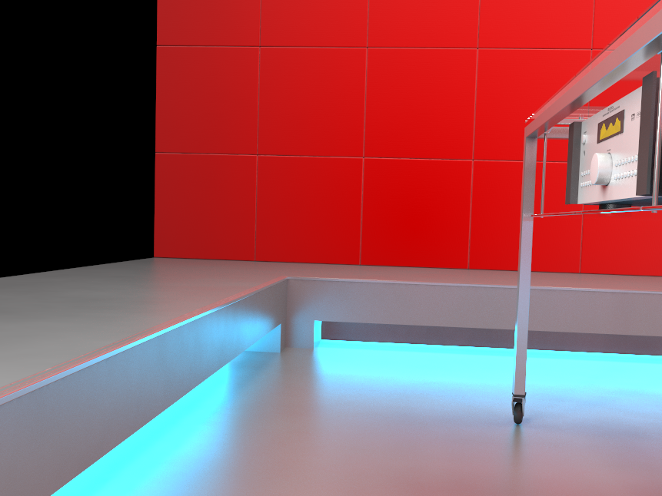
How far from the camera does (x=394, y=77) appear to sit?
312 cm

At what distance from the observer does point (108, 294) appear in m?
1.74

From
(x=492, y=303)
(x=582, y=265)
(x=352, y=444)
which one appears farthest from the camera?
(x=582, y=265)

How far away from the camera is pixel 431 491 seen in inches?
45.0

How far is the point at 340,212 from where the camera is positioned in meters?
3.18

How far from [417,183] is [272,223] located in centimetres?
70

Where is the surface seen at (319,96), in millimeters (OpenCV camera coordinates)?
(-53, -701, 3171)

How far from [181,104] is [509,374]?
202 centimetres

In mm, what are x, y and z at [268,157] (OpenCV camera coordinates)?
(-291, -422, 3211)

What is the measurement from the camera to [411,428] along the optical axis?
1.49 meters

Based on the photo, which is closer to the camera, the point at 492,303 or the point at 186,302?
the point at 186,302

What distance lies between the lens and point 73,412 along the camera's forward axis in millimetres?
904

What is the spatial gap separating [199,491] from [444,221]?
220 cm

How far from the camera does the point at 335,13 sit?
3.15m

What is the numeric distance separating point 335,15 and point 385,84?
39cm

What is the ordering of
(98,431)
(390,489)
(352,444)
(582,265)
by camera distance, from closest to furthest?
(98,431), (390,489), (352,444), (582,265)

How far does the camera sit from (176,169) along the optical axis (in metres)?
3.27

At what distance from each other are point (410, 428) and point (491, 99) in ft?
6.51

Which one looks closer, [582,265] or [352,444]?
[352,444]

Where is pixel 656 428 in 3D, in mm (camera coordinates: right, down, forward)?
(747, 416, 1536)

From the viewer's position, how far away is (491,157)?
3.09 m

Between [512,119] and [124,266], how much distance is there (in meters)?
1.79

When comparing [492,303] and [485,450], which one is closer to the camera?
[485,450]
